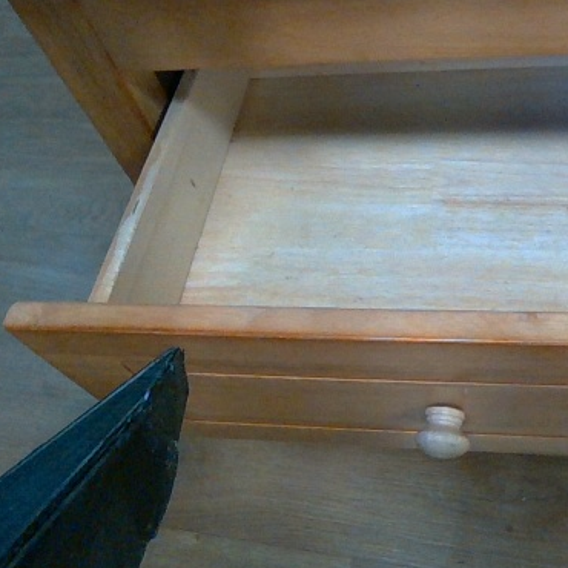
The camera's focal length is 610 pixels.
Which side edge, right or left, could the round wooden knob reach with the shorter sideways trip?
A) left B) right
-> B) right
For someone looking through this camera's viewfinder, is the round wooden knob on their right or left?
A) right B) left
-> A) right
